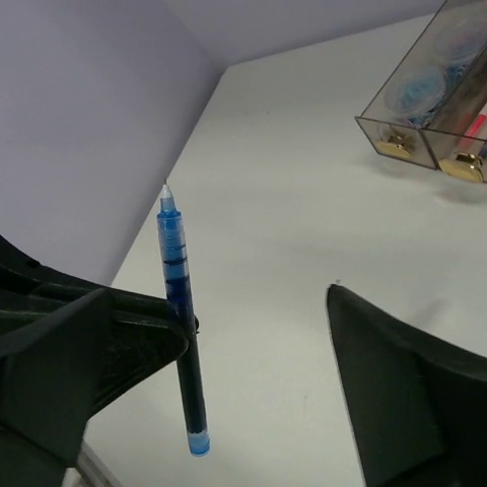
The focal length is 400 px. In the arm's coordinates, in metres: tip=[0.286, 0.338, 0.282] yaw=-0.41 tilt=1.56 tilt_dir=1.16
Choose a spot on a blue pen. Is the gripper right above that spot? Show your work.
Blue pen: at (168, 218)
Spot straight below the gripper: (430, 437)
Error right in the picture ~ -0.001 m
Error up in the picture ~ 0.020 m
Picture right, in the arm's axes = (cos(yaw), sin(yaw)) = (cos(-0.41), sin(-0.41)) = (0.917, -0.399)
Picture up, in the arm's axes = (-sin(yaw), cos(yaw)) = (0.399, 0.917)
Move = error right * picture right + error up * picture up = -0.001 * (0.917, -0.399) + 0.020 * (0.399, 0.917) = (0.007, 0.019) m
New position = tip + move = (0.286, 0.338) + (0.007, 0.019) = (0.293, 0.357) m
Length of the move = sqrt(0.007**2 + 0.019**2) = 0.02025 m
Lined up (within 0.02 m)? 0.02025 >= 0.02, so no
